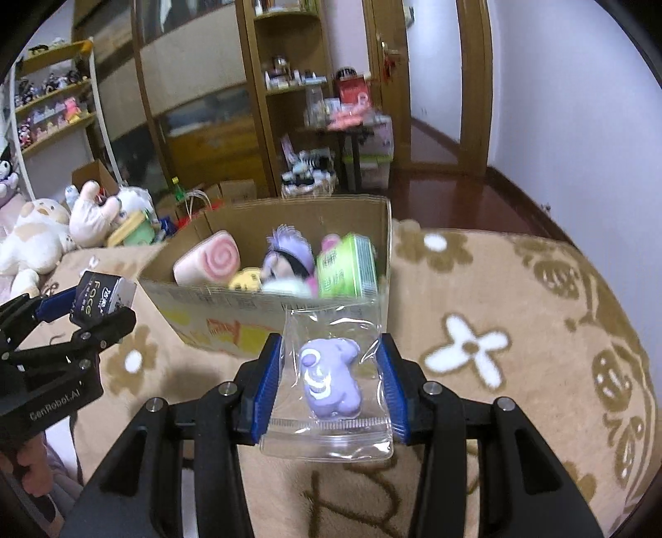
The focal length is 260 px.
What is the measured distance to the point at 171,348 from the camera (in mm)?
272

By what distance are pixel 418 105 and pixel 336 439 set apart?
2250 mm

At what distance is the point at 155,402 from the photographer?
0.198 ft

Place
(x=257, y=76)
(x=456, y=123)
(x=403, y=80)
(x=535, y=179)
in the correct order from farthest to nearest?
(x=456, y=123)
(x=403, y=80)
(x=535, y=179)
(x=257, y=76)

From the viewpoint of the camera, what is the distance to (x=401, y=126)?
1536 mm

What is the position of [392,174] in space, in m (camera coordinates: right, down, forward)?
(0.462, -0.747, 1.763)

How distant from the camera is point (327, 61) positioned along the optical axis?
1.03 m

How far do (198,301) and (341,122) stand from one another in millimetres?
992

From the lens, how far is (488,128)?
142.5 cm

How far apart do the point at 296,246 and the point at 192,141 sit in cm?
143.0

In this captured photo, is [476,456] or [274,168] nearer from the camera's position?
[476,456]

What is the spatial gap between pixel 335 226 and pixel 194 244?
0.18 metres

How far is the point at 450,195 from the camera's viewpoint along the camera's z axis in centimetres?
148.6

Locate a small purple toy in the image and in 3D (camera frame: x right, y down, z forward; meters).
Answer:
(328, 382), at (-0.001, 0.045, 0.100)

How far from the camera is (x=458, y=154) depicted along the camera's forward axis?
65.17 inches

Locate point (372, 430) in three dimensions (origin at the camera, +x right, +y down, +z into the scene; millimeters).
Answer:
(18, 64, 90)

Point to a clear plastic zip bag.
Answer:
(331, 438)

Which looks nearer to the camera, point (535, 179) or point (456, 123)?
point (535, 179)

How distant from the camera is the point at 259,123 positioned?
1.06 meters
